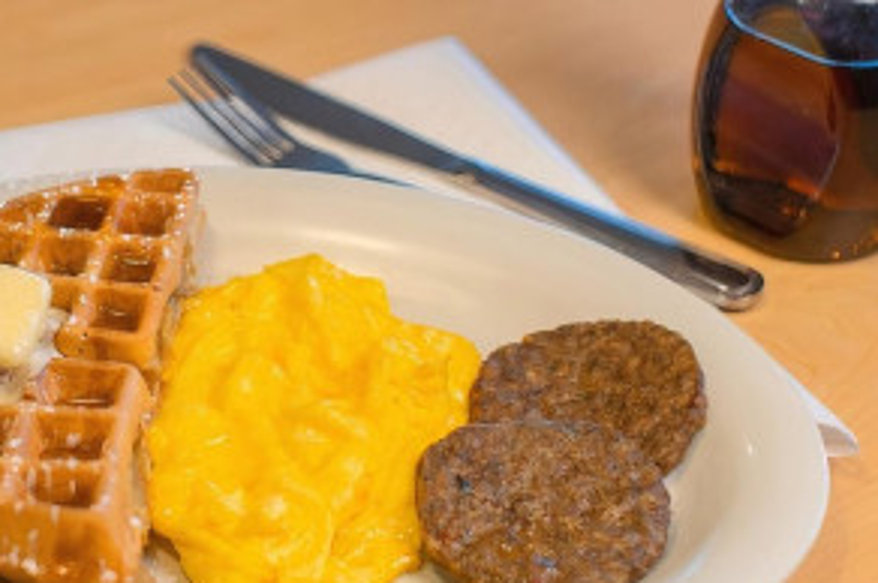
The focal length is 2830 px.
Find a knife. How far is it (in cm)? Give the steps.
Position in the image: (485, 178)
Edge pixels: (190, 52), (756, 293)
Size in pixels = √((756 − 190)² + (293 − 52)²) = 615 px
Actual size ≈ 19.9 cm
Distance from the camera = focal length × actual size / size in pixels = 2830 × 19.9 / 615 = 91.6 cm
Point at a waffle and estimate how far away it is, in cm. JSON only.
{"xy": [61, 416], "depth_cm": 76.1}
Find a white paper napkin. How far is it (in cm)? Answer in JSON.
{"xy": [181, 139], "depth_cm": 94.3}
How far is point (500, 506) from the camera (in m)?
0.761
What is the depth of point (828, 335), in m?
0.880
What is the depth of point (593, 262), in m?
0.858
